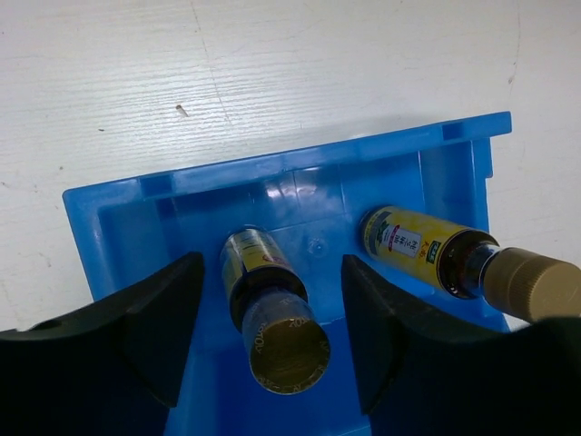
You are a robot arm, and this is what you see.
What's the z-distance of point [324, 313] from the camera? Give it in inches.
11.2 inches
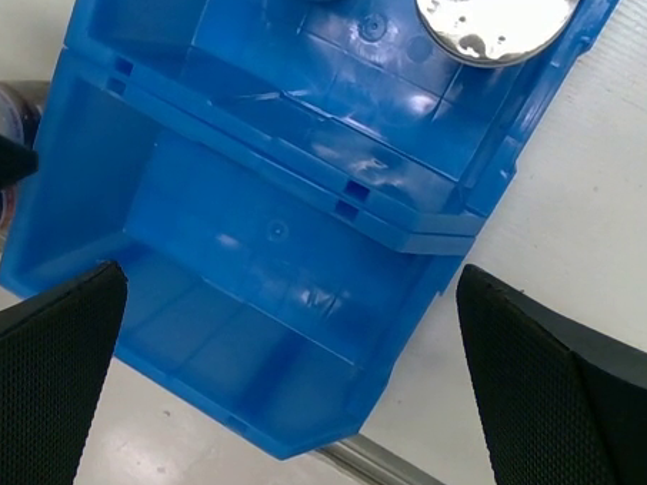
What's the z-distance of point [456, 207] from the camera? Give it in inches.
11.9 inches
